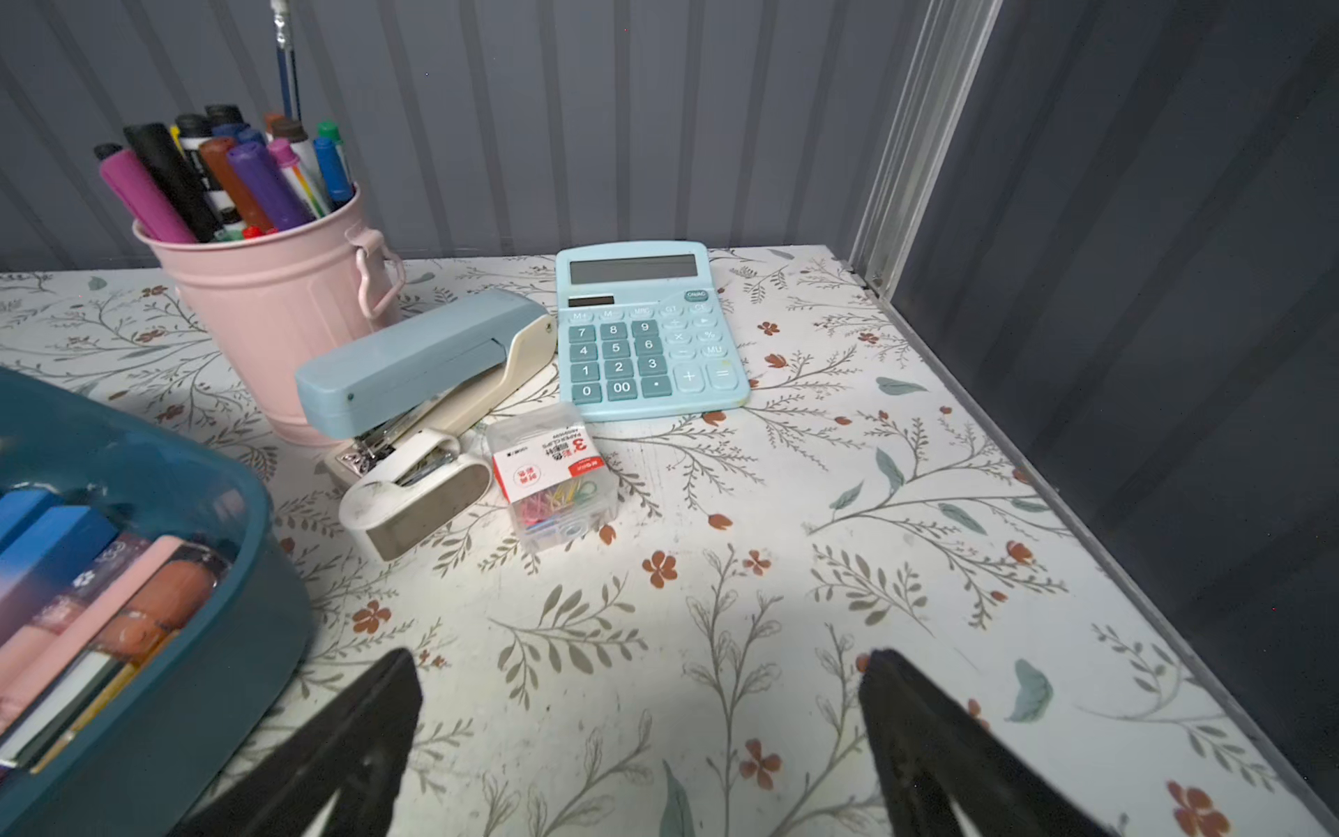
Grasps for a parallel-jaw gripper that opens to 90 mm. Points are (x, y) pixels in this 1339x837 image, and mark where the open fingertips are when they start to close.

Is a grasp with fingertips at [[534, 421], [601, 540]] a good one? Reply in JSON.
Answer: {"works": true}

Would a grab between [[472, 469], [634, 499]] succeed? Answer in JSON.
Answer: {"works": false, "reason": "blocked"}

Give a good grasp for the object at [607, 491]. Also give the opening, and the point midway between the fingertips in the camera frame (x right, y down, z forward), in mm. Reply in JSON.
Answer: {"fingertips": [[492, 548], [595, 423]], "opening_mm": 89, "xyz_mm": [-53, 33, 249]}

